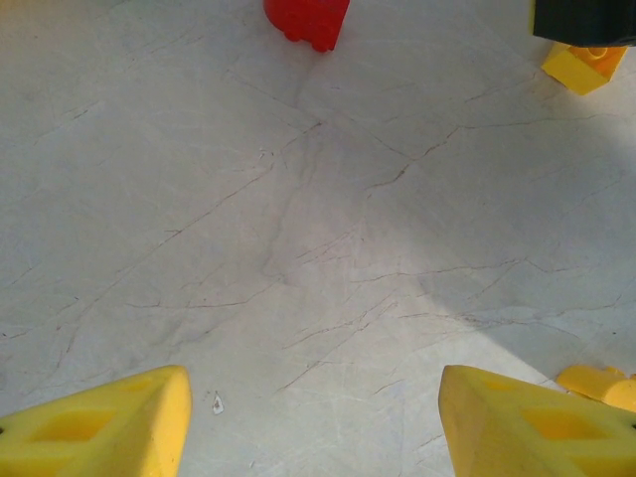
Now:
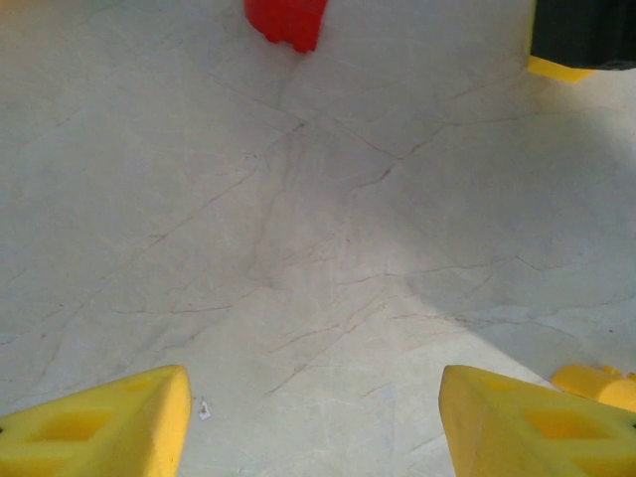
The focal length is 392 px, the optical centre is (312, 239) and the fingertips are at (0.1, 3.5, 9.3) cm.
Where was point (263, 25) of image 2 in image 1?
[283, 23]
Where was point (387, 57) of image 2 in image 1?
[404, 59]
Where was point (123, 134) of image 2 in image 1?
[141, 128]
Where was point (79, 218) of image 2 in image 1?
[96, 211]
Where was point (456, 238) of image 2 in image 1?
[468, 239]
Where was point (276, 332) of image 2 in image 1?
[290, 328]
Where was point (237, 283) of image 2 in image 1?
[252, 279]
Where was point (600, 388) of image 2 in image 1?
[605, 388]
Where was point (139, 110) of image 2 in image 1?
[157, 105]
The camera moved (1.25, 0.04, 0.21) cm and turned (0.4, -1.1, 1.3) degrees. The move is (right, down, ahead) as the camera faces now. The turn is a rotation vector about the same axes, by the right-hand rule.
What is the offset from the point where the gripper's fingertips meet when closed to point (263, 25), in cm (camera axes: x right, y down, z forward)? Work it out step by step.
Match in image 1: (283, 23)
Lens distortion: small
Corrected for the turn = (283, 23) rotated by (-0.4, 1.1, -1.3) degrees = (286, 27)
Shift in x = 286 − 263 = 23 px
Pixels from centre = 286 − 312 = -26 px
Depth = (focal length × move right − pixels from centre × move ahead) ÷ shift = (392 × 1.25 − (-26) × 0.21) ÷ 23 = (490 − (-5.46)) ÷ 23 = 495.46 ÷ 23 = 21.5 cm
Right of the camera ≈ -2.7 cm
Down from the camera ≈ -11.9 cm
Offset = (right, down, depth) − fingertips = (-2.7, -11.9, 21.5) − (0.1, 3.5, 9.3) = (-2.8, -15.4, 12.2) cm
Is that point where the fingertips would close? no
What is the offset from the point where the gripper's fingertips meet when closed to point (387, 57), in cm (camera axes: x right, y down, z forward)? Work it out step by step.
Match in image 1: (404, 59)
Lens distortion: small
Corrected for the turn = (404, 59) rotated by (-0.4, 1.1, -1.3) degrees = (408, 59)
Shift in x = 408 − 387 = 21 px
Pixels from centre = 408 − 312 = 96 px
Depth = (focal length × move right − pixels from centre × move ahead) ÷ shift = (392 × 1.25 − 96 × 0.21) ÷ 21 = (490 − 20.16) ÷ 21 = 469.84 ÷ 21 = 22.4 cm
Right of the camera = (x − centre x) × depth ÷ focal length = (387 − 312) × 22.4 ÷ 392 = 4.3 cm
Down from the camera = (y − centre y) × depth ÷ focal length = (57 − 239) × 22.4 ÷ 392 = -10.4 cm
Offset = (right, down, depth) − fingertips = (4.3, -10.4, 22.4) − (0.1, 3.5, 9.3) = (4.2, -13.9, 13.1) cm
Is that point where the fingertips would close? no
